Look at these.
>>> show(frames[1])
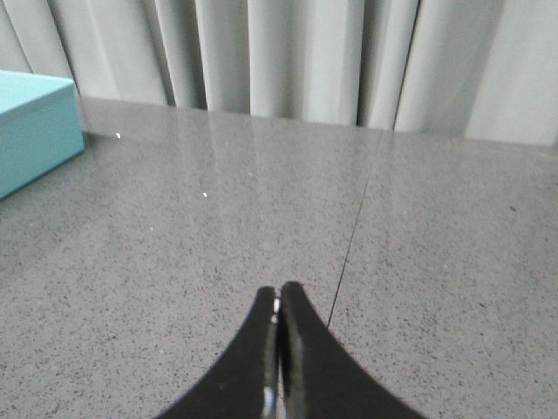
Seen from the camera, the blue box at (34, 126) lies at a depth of 0.547 m.
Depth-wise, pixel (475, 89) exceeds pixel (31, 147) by 0.111 m.
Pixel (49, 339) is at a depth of 0.353 m.
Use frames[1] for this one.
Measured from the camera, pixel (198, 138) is 0.673 m away.
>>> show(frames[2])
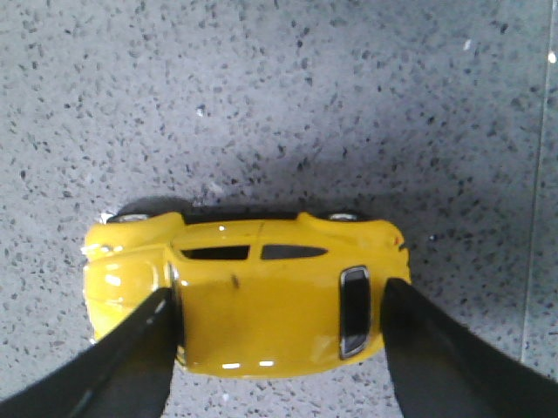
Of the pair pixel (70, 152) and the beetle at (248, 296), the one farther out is pixel (70, 152).
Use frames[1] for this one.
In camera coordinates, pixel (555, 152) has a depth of 0.604 m.
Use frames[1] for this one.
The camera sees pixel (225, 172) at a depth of 0.582 m.
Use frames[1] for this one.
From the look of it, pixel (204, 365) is 0.329 m from the camera.
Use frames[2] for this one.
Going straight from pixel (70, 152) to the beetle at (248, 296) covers 0.083 m.
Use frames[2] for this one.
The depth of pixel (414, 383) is 0.094 m.
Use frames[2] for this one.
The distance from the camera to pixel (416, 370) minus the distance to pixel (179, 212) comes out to -0.057 m.
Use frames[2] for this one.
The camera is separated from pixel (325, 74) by 0.138 m.
